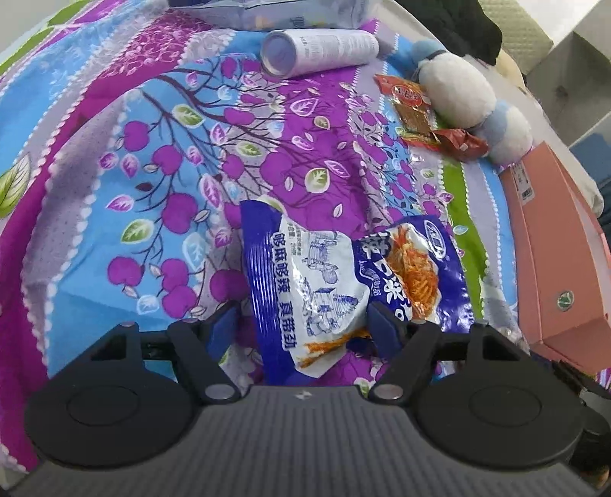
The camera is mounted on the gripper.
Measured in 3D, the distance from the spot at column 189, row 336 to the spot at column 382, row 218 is 17.3 cm.
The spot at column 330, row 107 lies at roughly 25.7 cm from the camera.
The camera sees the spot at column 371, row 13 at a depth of 33.1 cm.
